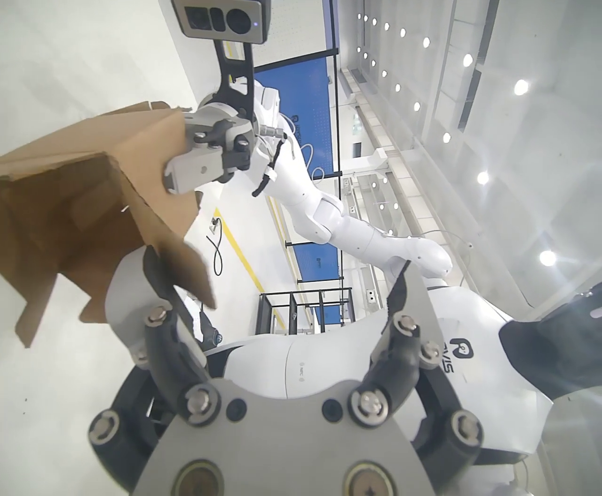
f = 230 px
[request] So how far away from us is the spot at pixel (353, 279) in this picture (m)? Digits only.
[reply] 5.22
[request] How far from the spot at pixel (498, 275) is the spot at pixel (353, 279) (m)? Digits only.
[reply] 2.61
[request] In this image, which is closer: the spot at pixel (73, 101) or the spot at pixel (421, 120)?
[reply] spot at pixel (73, 101)
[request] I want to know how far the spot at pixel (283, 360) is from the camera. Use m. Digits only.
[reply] 0.51
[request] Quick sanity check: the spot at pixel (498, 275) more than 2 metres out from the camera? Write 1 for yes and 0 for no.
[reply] 1
